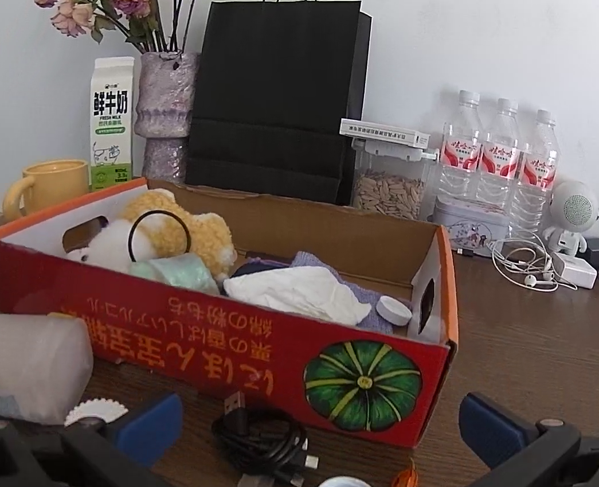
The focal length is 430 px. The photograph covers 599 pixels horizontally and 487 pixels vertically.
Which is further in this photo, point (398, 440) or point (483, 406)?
point (398, 440)

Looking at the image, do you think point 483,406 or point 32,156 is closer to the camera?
point 483,406

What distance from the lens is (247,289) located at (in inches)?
10.31

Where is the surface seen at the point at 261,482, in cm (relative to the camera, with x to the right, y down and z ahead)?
(-1.9, 11.0, 17.5)

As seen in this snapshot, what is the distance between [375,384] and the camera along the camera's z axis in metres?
0.200

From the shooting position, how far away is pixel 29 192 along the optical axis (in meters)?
0.463

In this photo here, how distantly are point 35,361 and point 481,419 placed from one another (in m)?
0.208

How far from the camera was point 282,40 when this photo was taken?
0.586 metres

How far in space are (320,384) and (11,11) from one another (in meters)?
1.265

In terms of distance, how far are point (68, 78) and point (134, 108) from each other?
1.097 ft

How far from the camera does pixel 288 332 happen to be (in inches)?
8.03

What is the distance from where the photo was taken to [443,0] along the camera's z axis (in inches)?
23.01

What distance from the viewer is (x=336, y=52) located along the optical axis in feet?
1.827

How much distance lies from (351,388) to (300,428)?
0.033 m

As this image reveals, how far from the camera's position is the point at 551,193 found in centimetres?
58.2

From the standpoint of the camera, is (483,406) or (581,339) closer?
(483,406)

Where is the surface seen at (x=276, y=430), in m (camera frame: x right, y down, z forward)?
(-0.012, 0.091, 0.195)

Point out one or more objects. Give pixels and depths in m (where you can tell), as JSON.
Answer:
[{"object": "translucent plastic bottle", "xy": [17, 374], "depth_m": 0.180}, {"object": "small white cap", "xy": [393, 307], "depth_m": 0.335}, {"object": "crumpled white cloth", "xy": [298, 289]}, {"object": "coiled black cable", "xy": [261, 439]}]
